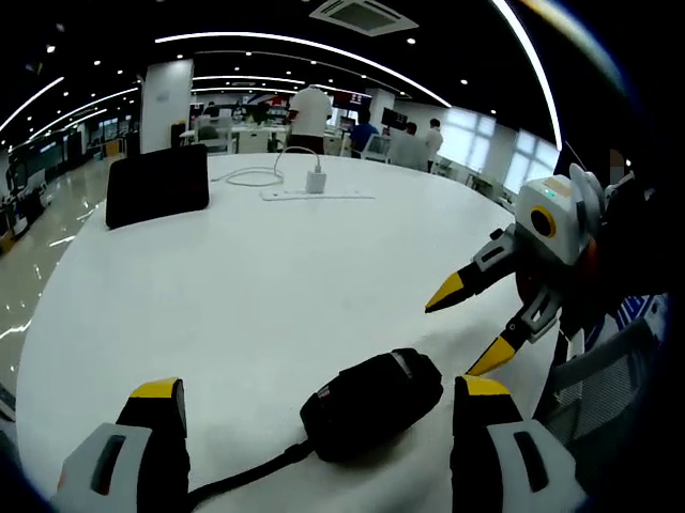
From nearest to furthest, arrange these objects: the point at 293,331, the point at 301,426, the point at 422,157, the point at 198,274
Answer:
the point at 301,426
the point at 293,331
the point at 198,274
the point at 422,157

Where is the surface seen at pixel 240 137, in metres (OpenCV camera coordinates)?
(-1.283, -1.866, 2.622)

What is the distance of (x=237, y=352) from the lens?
7.18 inches

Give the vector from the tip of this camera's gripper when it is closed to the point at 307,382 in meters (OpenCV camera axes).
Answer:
(-0.024, 0.035, 0.059)

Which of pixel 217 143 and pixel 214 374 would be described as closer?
pixel 214 374

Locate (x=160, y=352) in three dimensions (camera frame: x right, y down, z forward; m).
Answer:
(-0.159, 0.076, 0.157)

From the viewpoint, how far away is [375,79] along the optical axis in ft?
13.653

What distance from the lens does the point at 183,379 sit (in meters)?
0.146

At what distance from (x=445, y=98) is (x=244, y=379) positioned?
6.350 m

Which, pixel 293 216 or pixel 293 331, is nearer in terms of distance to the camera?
pixel 293 331

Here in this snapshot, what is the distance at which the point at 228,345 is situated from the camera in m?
0.185

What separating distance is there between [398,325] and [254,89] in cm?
665.5

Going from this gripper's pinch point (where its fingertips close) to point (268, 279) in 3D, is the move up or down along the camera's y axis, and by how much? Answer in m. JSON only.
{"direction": "up", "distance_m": 0.047}

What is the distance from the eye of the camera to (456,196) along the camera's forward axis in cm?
101.6

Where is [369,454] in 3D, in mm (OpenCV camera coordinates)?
(29, 140, 129)

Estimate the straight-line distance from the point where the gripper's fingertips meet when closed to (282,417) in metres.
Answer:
0.074

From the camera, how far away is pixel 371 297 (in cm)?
27.5

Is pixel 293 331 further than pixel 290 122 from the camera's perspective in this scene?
No

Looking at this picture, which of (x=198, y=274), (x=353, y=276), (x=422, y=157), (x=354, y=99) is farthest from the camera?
(x=354, y=99)

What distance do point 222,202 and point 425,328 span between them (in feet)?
1.432

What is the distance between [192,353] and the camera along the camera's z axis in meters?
0.168

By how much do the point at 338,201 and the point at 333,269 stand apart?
0.915 feet

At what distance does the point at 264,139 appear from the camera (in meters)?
2.812

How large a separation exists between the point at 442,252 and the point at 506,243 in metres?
0.239

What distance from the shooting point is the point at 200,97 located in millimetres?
3947

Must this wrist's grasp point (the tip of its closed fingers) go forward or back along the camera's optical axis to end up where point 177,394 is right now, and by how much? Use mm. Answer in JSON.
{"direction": "back", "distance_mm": 40}

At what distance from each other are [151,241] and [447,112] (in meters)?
6.381
